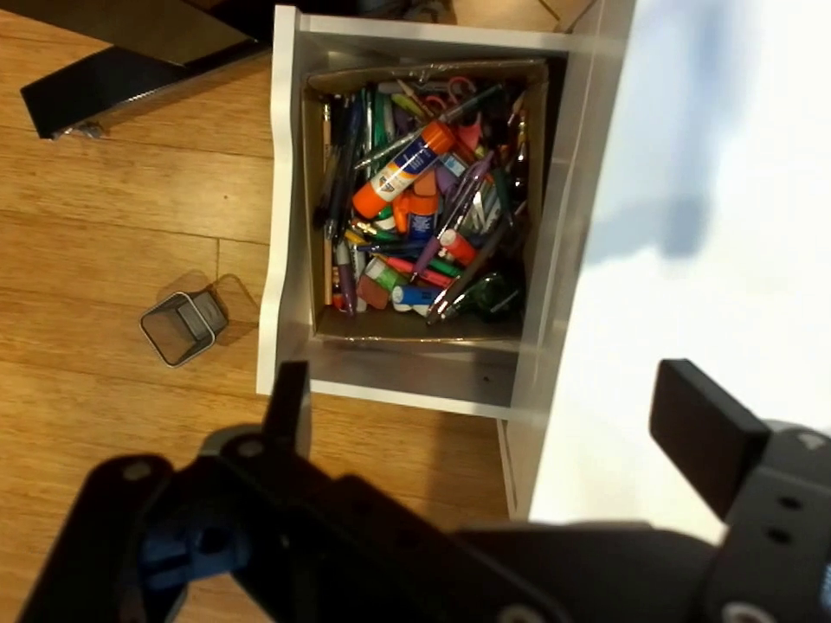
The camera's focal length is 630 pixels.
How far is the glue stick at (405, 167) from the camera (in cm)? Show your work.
Actual size: about 11.4 cm
Edges: (358, 212), (448, 127)
Apparent size = sqrt((448 - 358)^2 + (212 - 127)^2) = 124 px
Distance = focal length * actual size / apparent size = 630 * 11.4 / 124 = 57.9 cm
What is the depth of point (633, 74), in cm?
24.6
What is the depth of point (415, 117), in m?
0.59
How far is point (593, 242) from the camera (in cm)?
26.4
